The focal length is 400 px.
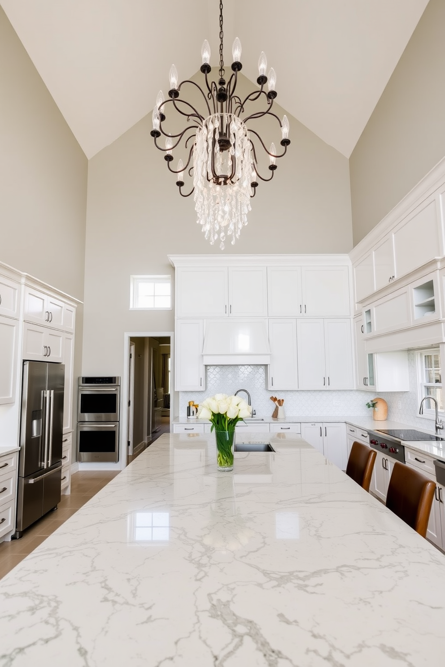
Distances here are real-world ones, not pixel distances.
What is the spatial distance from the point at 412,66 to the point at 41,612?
5291 mm

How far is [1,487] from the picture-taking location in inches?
133

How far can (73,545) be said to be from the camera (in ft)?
4.08

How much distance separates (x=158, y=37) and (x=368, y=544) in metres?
6.42

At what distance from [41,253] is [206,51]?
11.6 feet

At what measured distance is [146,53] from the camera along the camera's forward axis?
5.50m

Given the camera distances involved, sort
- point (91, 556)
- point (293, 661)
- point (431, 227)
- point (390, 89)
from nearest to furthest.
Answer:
point (293, 661)
point (91, 556)
point (431, 227)
point (390, 89)

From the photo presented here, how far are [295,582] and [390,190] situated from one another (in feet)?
15.9

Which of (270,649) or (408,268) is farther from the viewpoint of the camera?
(408,268)

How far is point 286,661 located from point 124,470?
5.27 feet

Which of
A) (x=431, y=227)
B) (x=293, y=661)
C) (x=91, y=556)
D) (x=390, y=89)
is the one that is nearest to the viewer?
(x=293, y=661)

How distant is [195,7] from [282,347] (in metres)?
4.77

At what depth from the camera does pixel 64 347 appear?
15.6ft

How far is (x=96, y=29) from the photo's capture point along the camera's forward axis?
4.78 meters

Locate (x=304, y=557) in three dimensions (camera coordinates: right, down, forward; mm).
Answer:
(237, 645, 1144)

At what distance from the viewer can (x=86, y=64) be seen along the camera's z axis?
202 inches

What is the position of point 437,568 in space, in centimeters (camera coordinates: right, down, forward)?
(59, 64, 108)

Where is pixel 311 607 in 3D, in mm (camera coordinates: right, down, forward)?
(201, 619, 897)

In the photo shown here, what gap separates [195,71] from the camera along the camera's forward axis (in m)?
6.66

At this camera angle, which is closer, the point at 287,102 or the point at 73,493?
the point at 73,493

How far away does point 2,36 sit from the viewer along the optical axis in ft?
13.6

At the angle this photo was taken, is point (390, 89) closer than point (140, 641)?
No

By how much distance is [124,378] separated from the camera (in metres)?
6.23
